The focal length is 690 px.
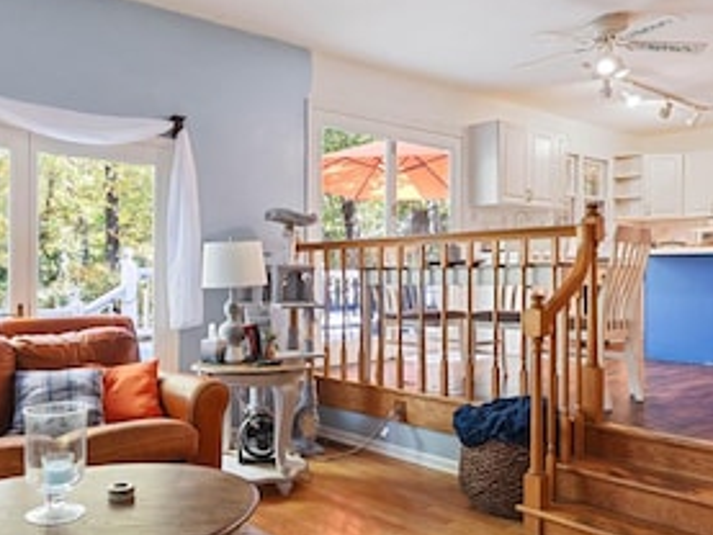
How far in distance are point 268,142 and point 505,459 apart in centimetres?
278

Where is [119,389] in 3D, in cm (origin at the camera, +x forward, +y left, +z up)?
(320, 115, -59)

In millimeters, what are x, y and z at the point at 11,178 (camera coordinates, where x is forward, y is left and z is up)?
(3761, 1974, 505)

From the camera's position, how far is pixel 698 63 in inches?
223

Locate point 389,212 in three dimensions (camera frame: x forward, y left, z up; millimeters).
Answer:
(5937, -260, 474)

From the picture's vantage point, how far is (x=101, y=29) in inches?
161

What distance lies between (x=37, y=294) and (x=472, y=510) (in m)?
2.67

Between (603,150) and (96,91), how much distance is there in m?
6.04

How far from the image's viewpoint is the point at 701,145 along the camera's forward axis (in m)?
8.25

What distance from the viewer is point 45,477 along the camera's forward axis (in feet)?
5.83

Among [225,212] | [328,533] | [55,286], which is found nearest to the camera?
[328,533]

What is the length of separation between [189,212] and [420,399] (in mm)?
1860

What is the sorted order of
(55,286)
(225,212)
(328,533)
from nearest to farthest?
(328,533) < (55,286) < (225,212)

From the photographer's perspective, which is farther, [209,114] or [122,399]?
[209,114]

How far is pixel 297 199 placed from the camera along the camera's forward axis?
513 centimetres

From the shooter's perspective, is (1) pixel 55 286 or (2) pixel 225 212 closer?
(1) pixel 55 286

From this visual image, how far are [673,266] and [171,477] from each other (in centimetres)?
521

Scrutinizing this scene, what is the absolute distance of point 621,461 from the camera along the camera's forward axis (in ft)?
11.0

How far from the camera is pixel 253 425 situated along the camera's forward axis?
3934mm

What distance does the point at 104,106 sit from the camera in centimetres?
408

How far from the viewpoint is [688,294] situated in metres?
6.10

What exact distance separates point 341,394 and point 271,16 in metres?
2.58

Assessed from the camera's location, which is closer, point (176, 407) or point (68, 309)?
point (176, 407)
